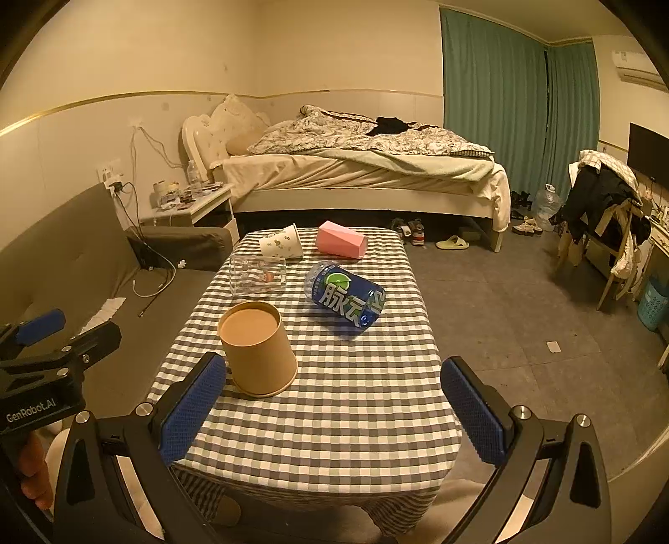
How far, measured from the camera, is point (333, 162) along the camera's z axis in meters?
1.412

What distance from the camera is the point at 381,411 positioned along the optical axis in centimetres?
26.5

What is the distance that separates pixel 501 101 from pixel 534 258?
85.05 inches

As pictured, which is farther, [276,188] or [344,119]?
[344,119]

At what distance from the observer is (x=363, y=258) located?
1.770ft

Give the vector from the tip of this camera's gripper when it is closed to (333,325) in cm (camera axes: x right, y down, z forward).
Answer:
(-0.3, 3.0, 25.5)

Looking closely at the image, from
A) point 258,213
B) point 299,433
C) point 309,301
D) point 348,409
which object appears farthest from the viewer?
point 258,213

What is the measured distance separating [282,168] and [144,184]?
84.9cm

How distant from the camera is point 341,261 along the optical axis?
0.532 m

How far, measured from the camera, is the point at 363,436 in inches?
9.45

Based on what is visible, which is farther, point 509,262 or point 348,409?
point 509,262

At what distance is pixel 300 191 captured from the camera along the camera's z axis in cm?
150.4

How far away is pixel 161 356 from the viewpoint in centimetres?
57.5

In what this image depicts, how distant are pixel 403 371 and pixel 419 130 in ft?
7.134

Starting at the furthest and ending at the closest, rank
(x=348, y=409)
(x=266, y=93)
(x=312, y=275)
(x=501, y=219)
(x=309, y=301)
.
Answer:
(x=266, y=93) → (x=501, y=219) → (x=309, y=301) → (x=312, y=275) → (x=348, y=409)

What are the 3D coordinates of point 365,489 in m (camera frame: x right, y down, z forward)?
(0.030, 0.203, 0.189)

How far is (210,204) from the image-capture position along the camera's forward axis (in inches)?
49.08

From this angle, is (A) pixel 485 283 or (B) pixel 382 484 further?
(A) pixel 485 283

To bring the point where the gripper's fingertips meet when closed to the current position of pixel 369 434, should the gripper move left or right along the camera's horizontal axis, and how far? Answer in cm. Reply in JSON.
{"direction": "right", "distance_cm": 3.7}

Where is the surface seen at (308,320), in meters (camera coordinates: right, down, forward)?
(-0.039, 0.061, 0.394)

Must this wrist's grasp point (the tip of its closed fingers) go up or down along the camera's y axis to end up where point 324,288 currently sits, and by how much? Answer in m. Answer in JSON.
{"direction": "up", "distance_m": 0.026}

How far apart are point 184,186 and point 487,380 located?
6.544 feet

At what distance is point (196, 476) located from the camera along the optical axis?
20.3cm

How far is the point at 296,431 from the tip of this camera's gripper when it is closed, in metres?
0.179

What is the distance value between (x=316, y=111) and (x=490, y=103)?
221.6 cm

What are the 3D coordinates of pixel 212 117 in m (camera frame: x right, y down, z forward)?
(-0.931, -1.251, 1.520)

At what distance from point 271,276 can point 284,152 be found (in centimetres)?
130.3
